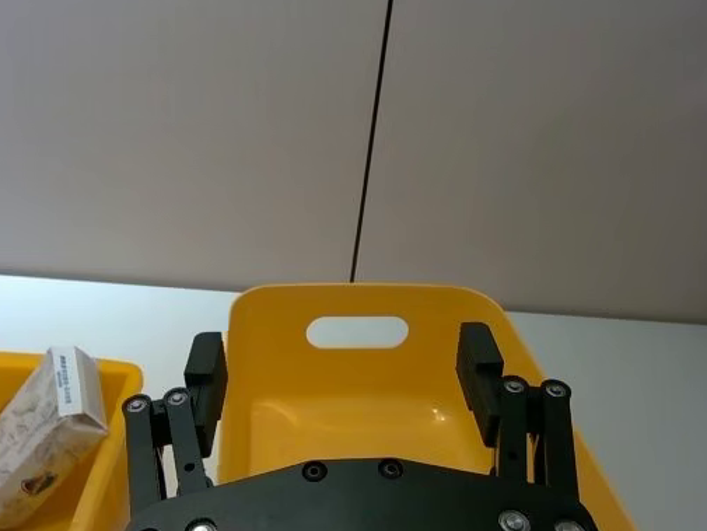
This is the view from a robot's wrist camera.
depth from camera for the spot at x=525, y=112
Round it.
~49 centimetres
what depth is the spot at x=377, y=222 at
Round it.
~55 centimetres
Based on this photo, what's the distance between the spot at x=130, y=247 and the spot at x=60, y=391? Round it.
~26 centimetres
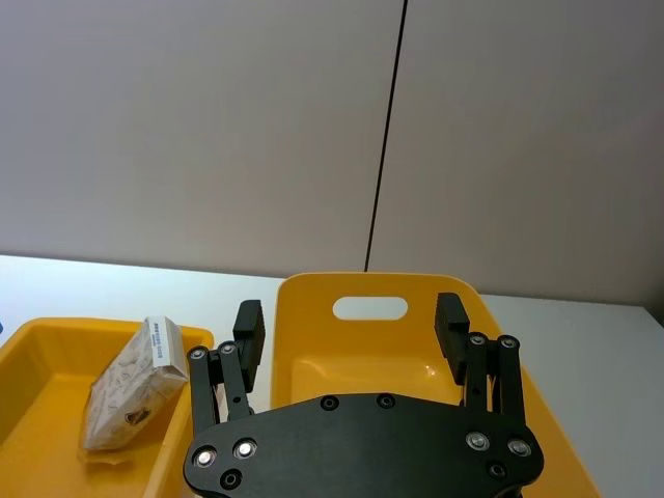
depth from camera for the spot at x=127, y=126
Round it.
~48 centimetres
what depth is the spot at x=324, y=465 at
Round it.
~10 centimetres
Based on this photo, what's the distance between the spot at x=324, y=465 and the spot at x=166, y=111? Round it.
~47 centimetres
